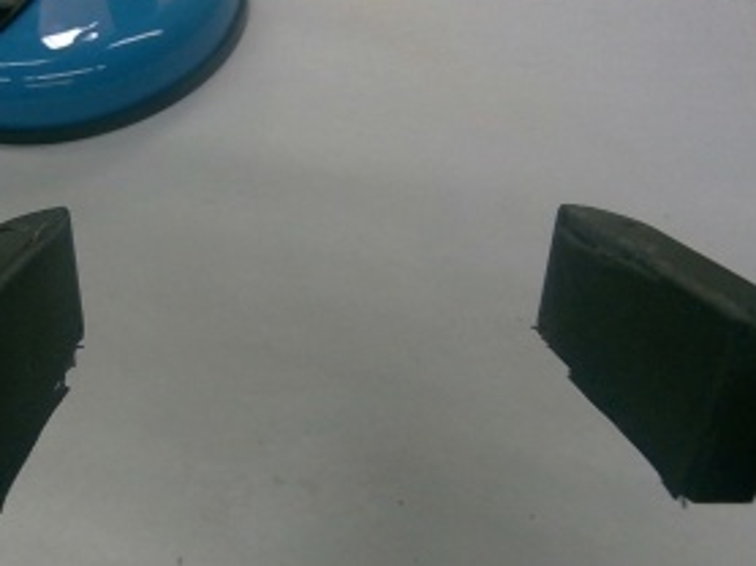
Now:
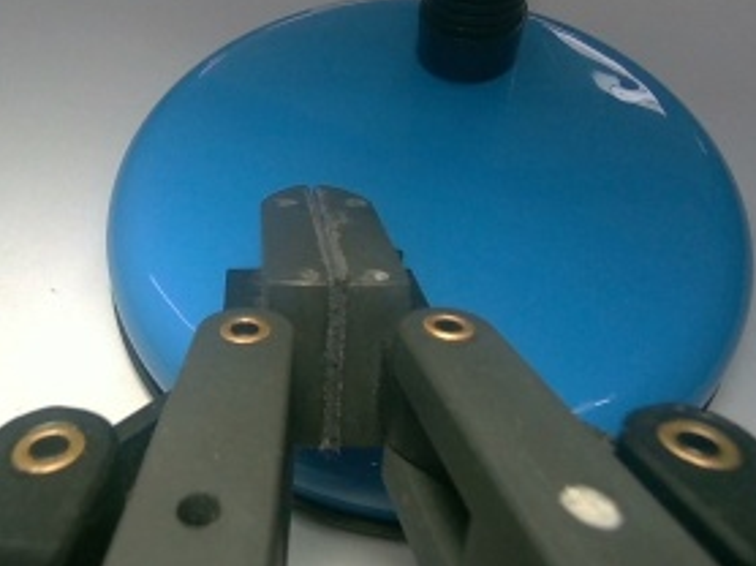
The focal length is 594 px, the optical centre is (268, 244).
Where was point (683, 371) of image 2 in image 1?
[174, 34]
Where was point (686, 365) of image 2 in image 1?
[176, 31]
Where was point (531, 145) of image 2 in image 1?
out of view
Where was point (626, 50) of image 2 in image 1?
out of view
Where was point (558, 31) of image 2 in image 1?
out of view
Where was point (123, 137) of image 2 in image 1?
out of view
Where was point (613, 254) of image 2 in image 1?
out of view
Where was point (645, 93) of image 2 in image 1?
out of view
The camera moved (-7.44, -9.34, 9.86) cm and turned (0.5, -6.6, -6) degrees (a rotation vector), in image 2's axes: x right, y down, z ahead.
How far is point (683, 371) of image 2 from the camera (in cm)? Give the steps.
Same point in image 1: (174, 34)
Lens distortion: small
Corrected for the turn = (174, 34) rotated by (-0.5, 6.6, 6) degrees = (265, 37)
Disparity in x = 265 - 683 = -418 px
Pixels from centre = 265 - 268 = -3 px
Depth = (focal length * move right - pixels from centre * move ahead) / disparity = (594 * (-7.44) - (-3) * 9.86) / (-418) = (-4419.36 - (-29.58)) / (-418) = -4389.78 / (-418) = 10.5 cm
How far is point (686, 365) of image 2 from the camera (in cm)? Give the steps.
Same point in image 1: (176, 31)
Lens distortion: small
Corrected for the turn = (176, 31) rotated by (-0.5, 6.6, 6) degrees = (267, 34)
Disparity in x = 267 - 686 = -419 px
Pixels from centre = 267 - 268 = -1 px
Depth = (focal length * move right - pixels from centre * move ahead) / disparity = (594 * (-7.44) - (-1) * 9.86) / (-419) = (-4419.36 - (-9.86)) / (-419) = -4409.5 / (-419) = 10.5 cm
